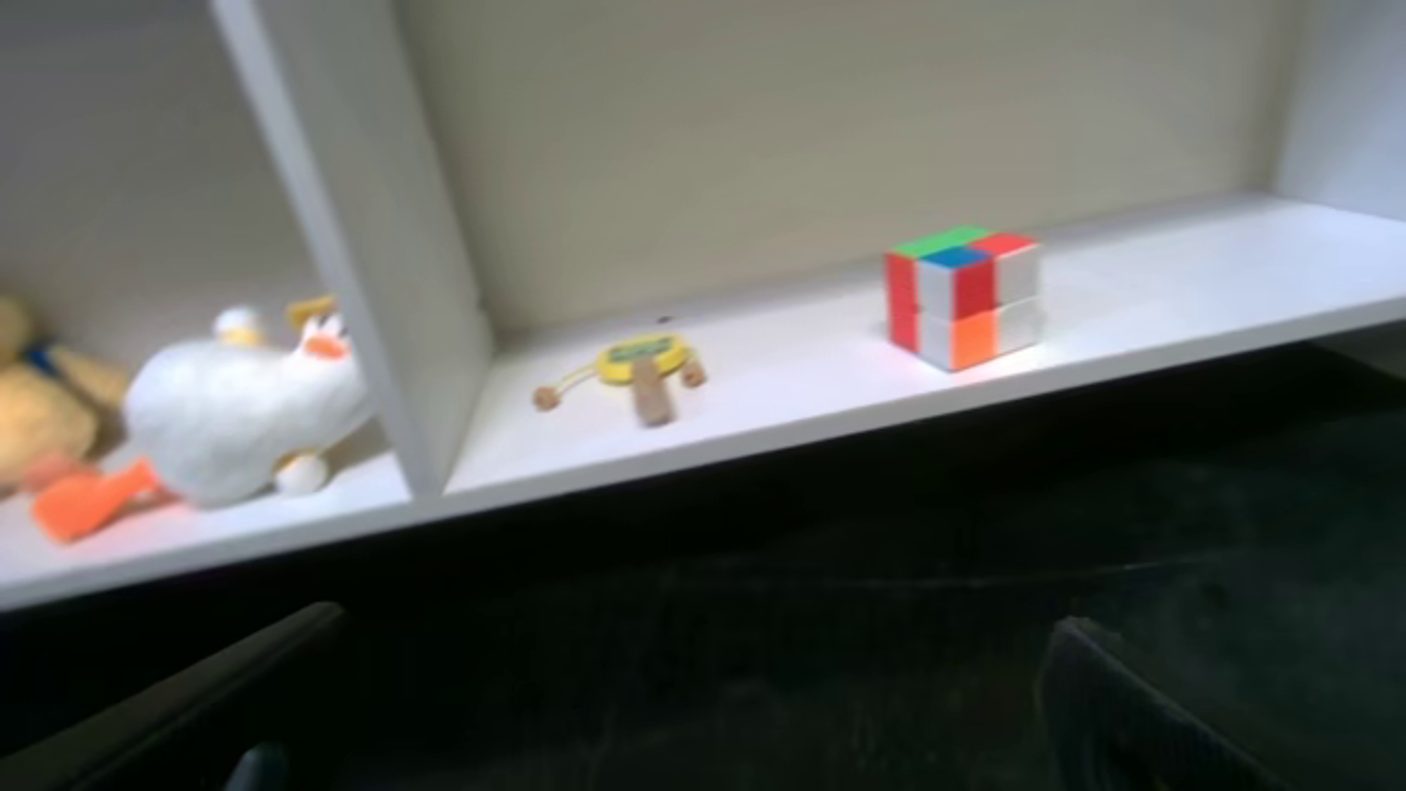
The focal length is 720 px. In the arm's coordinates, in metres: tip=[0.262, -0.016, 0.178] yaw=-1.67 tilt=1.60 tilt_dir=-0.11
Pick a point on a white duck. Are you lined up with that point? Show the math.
White duck: at (231, 418)
Going straight down, the gripper lands: below the picture
Gap right in the picture: about -0.219 m
Gap up in the picture: about 0.197 m
Picture right, in the arm's axes = (cos(yaw), sin(yaw)) = (cos(-1.67), sin(-1.67)) = (-0.099, -0.995)
Picture up, in the arm's axes = (-sin(yaw), cos(yaw)) = (0.995, -0.099)
Move = gap right * picture right + gap up * picture up = -0.219 * (-0.099, -0.995) + 0.197 * (0.995, -0.099) = (0.218, 0.198) m
Target = tip + move = (0.262, -0.016) + (0.218, 0.198) = (0.480, 0.182) m
Length of the move = sqrt(0.218^2 + 0.198^2) = 0.294 m
Lined up (within 0.02 m)? 0.294 >= 0.02, so no
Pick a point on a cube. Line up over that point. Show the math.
Cube: at (963, 297)
Going straight down, the gripper lands: below the picture
Gap right in the picture: about 0.102 m
Gap up in the picture: about 0.220 m
Picture right, in the arm's axes = (cos(yaw), sin(yaw)) = (cos(-1.67), sin(-1.67)) = (-0.099, -0.995)
Picture up, in the arm's axes = (-sin(yaw), cos(yaw)) = (0.995, -0.099)
Move = gap right * picture right + gap up * picture up = 0.102 * (-0.099, -0.995) + 0.220 * (0.995, -0.099) = (0.209, -0.123) m
Target = tip + move = (0.262, -0.016) + (0.209, -0.123) = (0.471, -0.139) m
Length of the move = sqrt(0.209^2 + (-0.123)^2) = 0.243 m
Lined up before moving (within 0.02 m)? 0.243 >= 0.02, so no
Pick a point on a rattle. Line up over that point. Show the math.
Rattle: at (638, 376)
Going straight down, the gripper lands: below the picture
Gap right in the picture: about -0.049 m
Gap up in the picture: about 0.249 m
Picture right, in the arm's axes = (cos(yaw), sin(yaw)) = (cos(-1.67), sin(-1.67)) = (-0.099, -0.995)
Picture up, in the arm's axes = (-sin(yaw), cos(yaw)) = (0.995, -0.099)
Move = gap right * picture right + gap up * picture up = -0.049 * (-0.099, -0.995) + 0.249 * (0.995, -0.099) = (0.253, 0.024) m
Target = tip + move = (0.262, -0.016) + (0.253, 0.024) = (0.515, 0.008) m
Length of the move = sqrt(0.253^2 + 0.024^2) = 0.254 m
Lined up before moving (within 0.02 m)? 0.254 >= 0.02, so no
